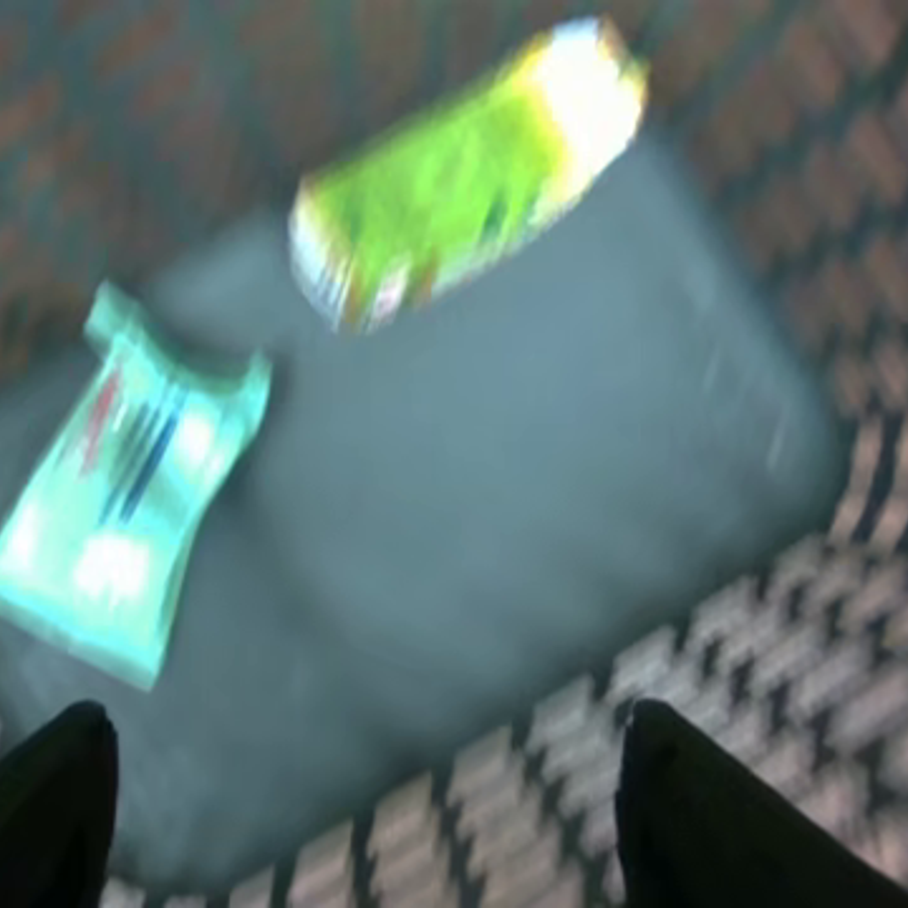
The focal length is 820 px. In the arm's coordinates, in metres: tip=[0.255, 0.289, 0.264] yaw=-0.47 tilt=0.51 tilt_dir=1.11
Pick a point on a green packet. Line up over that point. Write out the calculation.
Green packet: pixel (84, 558)
Where the gripper would land: (355, 567)
Gap right in the image ≈ -0.106 m
Gap up in the image ≈ 0.003 m
Image right, in the arm's axes = (cos(yaw), sin(yaw)) = (cos(-0.47), sin(-0.47)) = (0.892, -0.453)
Image up, in the arm's axes = (-sin(yaw), cos(yaw)) = (0.453, 0.892)
Move = gap right × image right + gap up × image up = -0.106 × (0.892, -0.453) + 0.003 × (0.453, 0.892) = (-0.093, 0.051) m
New position = tip + move = (0.255, 0.289) + (-0.093, 0.051) = (0.162, 0.340) m
Distance to move = √((-0.093)² + 0.051²) = 0.106 m
Lined up to begin with (within 0.02 m)? 0.106 ≥ 0.02, so no
